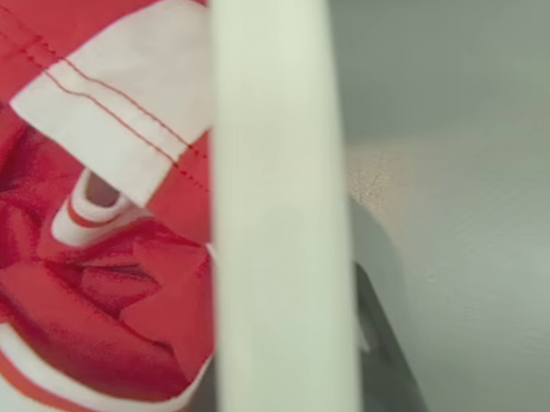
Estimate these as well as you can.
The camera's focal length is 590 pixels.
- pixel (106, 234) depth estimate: 158 mm.
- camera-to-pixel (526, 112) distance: 182 mm.
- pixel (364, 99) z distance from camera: 198 mm.
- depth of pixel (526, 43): 183 mm.
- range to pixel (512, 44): 184 mm.
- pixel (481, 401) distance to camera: 179 mm.
